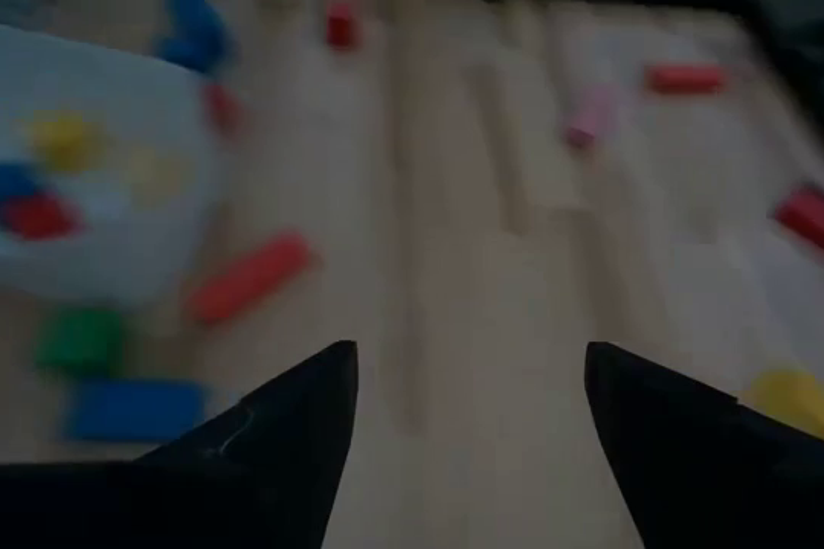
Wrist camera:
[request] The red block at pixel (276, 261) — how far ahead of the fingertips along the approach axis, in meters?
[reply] Looks like 0.196 m.
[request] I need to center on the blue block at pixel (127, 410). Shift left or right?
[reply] I'd say left.
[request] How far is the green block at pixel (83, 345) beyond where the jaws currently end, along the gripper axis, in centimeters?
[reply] Close to 12.5 cm.
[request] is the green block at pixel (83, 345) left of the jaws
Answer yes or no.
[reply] yes
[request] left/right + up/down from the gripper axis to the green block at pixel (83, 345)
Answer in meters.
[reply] Shift 0.186 m left and 0.065 m down.
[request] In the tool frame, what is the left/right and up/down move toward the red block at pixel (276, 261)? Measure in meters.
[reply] Shift 0.105 m left and 0.044 m down.
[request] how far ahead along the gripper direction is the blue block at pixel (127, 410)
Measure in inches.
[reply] 4.5 in from the fingertips.
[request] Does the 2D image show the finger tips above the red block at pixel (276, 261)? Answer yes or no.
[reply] No.
